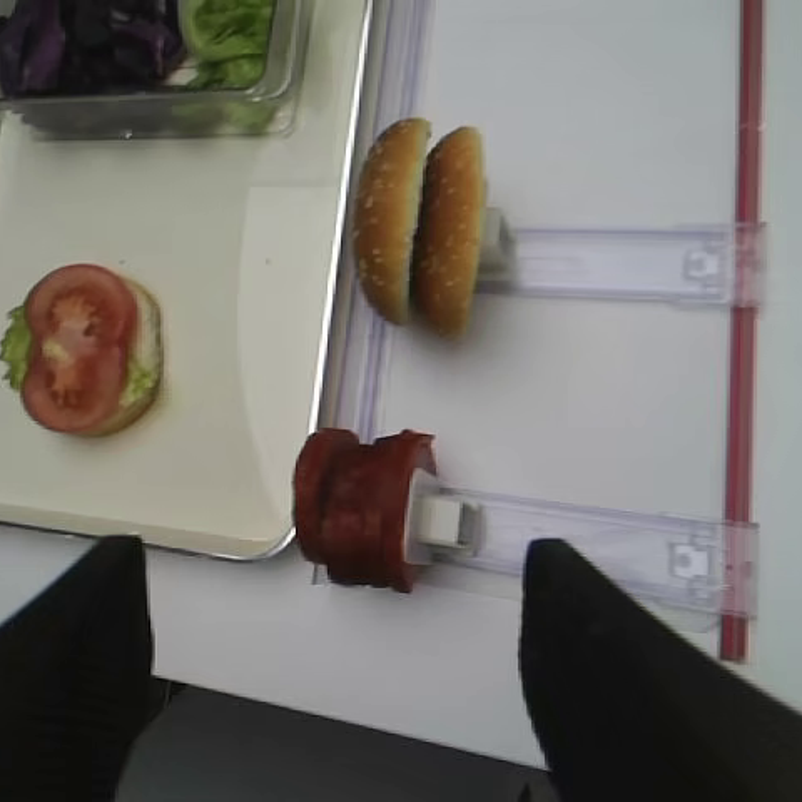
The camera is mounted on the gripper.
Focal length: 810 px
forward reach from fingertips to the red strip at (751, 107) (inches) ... 12
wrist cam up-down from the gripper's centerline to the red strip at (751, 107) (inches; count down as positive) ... -2
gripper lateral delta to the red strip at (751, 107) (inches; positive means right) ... 8
